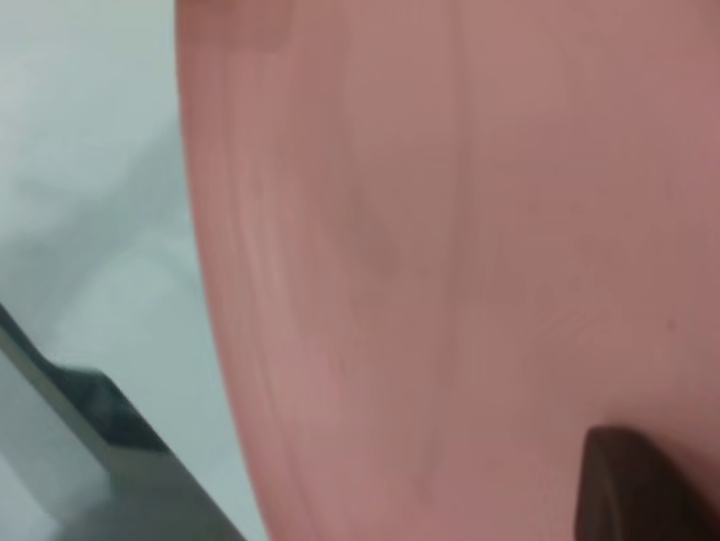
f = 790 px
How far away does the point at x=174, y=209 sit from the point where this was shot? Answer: 50 centimeters
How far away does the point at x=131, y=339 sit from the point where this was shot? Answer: 48 centimeters
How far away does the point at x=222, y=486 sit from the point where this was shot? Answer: 41 centimeters
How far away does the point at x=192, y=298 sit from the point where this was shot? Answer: 47 centimeters
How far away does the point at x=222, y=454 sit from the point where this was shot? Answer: 42 centimeters
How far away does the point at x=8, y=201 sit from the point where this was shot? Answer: 59 centimeters
